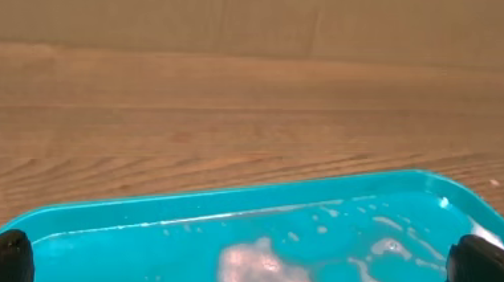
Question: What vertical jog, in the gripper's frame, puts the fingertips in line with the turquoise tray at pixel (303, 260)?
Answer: 174 millimeters down

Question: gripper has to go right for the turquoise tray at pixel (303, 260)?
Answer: yes

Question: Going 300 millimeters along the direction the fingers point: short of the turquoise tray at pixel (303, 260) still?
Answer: no

